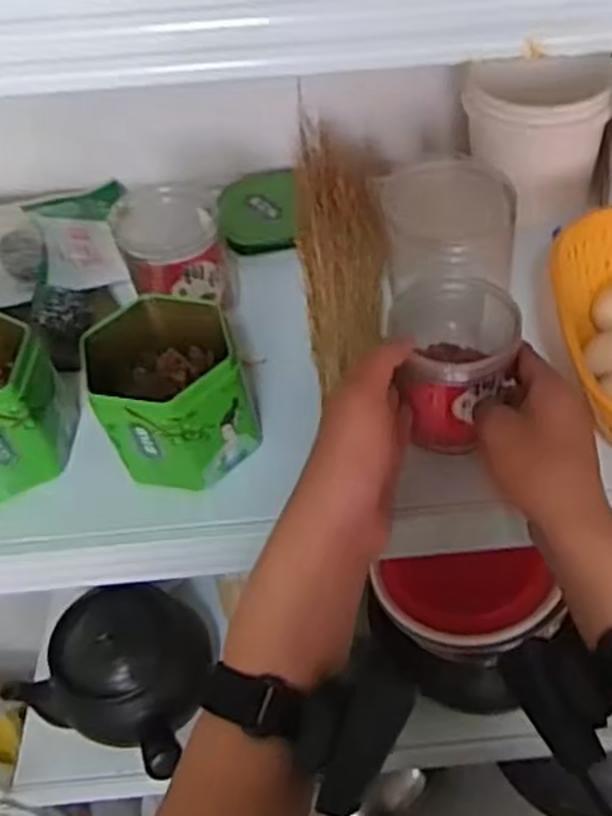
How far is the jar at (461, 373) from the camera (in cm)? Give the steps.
Endpoints: (454, 278), (454, 454)
Physical size ≈ 11.7 cm
Size in pixels = 454 − 278 = 176 px
Focal length ≈ 830 px
Depth = focal length × physical size / size in pixels = 830 × 11.7 / 176 = 55.2 cm
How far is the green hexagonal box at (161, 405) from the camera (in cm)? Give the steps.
Endpoints: (173, 297), (173, 489)
Physical size ≈ 13.2 cm
Size in pixels = 489 − 297 = 192 px
Depth = focal length × physical size / size in pixels = 830 × 13.2 / 192 = 57.1 cm
